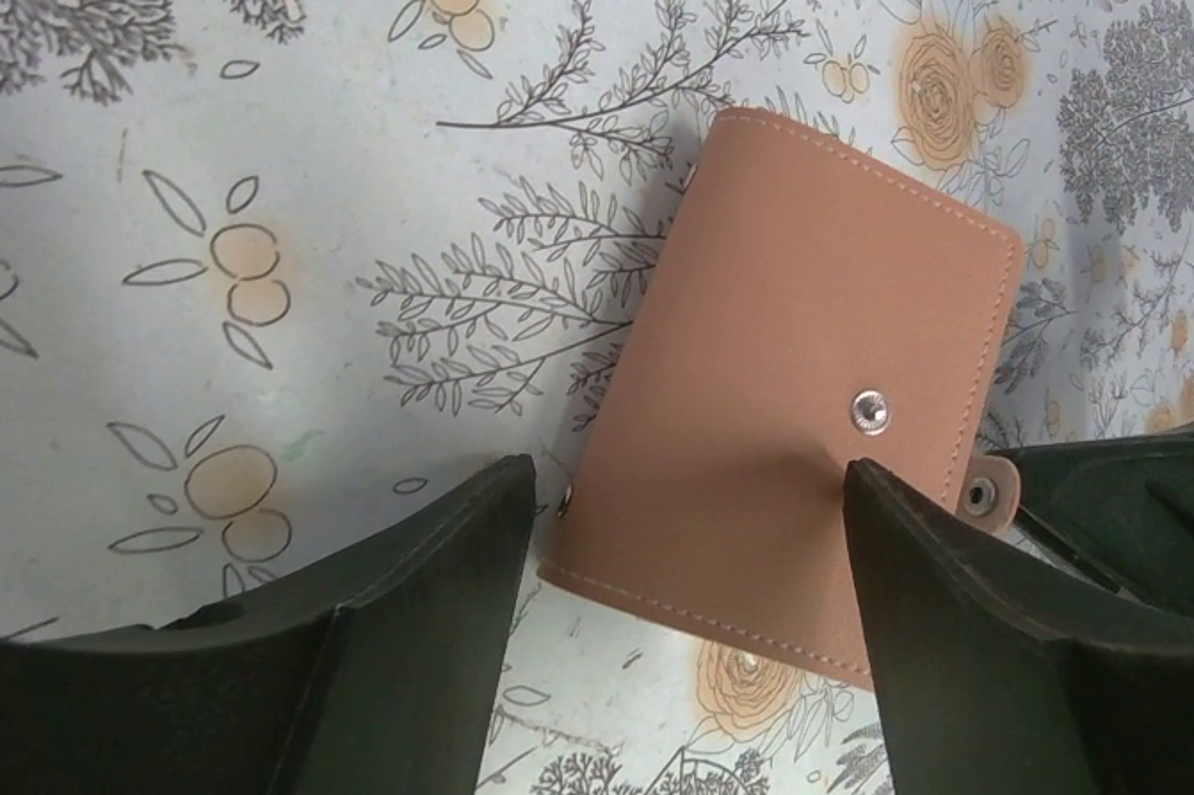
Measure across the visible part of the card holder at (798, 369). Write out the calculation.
Actual size ≈ 10.4 cm
Edge pixels: (731, 647), (917, 182)
Size in pixels = √((917 - 731)² + (647 - 182)²) = 501 px
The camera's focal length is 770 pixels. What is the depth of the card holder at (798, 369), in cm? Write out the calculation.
Depth = focal length × actual size / size in pixels = 770 × 10.4 / 501 = 16.0 cm
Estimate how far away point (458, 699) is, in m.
0.10
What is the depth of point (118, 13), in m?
0.11
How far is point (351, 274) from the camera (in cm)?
13.1
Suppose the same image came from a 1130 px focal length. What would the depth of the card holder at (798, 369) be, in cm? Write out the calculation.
Depth = focal length × actual size / size in pixels = 1130 × 10.4 / 501 = 23.5 cm
